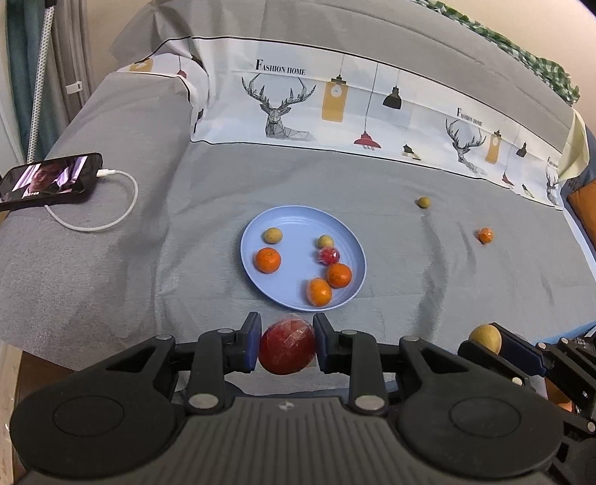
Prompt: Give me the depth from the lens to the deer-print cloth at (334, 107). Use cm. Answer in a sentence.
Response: The deer-print cloth at (334, 107) lies at roughly 69.6 centimetres from the camera.

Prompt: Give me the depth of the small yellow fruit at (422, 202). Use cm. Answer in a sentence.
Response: Judging by eye, the small yellow fruit at (422, 202) is 60.1 centimetres from the camera.

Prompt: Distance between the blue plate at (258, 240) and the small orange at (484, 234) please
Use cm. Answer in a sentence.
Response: The segment joining the blue plate at (258, 240) and the small orange at (484, 234) has a length of 52.5 centimetres.

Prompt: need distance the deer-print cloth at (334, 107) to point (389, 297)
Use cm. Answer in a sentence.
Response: Taking depth into account, the deer-print cloth at (334, 107) and point (389, 297) are 52.2 centimetres apart.

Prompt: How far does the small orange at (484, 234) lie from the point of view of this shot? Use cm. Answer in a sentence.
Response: The small orange at (484, 234) lies at roughly 56.9 centimetres from the camera.

